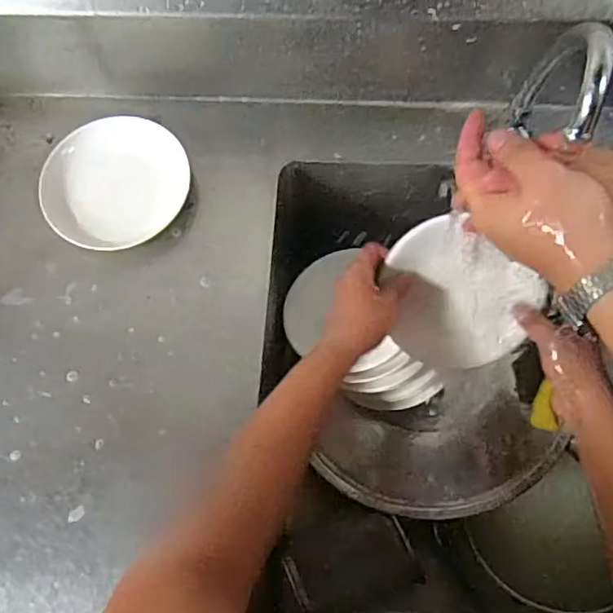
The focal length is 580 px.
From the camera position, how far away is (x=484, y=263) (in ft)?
1.693

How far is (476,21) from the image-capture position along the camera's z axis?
0.528 m

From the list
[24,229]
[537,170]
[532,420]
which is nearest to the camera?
[537,170]

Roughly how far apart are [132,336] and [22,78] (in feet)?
1.097

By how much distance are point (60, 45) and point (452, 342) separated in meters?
0.487

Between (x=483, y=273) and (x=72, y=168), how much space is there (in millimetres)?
415

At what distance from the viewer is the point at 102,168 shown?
1.922ft

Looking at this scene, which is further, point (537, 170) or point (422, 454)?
point (422, 454)

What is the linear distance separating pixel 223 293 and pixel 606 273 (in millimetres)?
329

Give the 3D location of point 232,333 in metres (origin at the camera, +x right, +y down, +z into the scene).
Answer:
(-0.068, 0.025, 0.537)

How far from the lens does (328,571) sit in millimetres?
595

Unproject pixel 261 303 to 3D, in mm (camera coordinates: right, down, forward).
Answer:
(-42, -3, 546)

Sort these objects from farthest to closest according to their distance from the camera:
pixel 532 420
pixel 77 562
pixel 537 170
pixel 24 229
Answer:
1. pixel 24 229
2. pixel 532 420
3. pixel 77 562
4. pixel 537 170

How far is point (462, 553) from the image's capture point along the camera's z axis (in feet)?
2.023

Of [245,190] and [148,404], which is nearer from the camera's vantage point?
[148,404]

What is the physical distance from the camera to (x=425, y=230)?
19.34 inches

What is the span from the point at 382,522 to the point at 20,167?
1.746 feet

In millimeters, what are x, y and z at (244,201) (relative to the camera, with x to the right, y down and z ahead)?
(-62, -105, 585)

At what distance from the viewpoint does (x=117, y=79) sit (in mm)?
616

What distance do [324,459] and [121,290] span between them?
27.9 centimetres

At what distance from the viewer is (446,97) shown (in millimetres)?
605

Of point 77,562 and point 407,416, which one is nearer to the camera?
point 77,562

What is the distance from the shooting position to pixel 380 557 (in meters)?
0.593
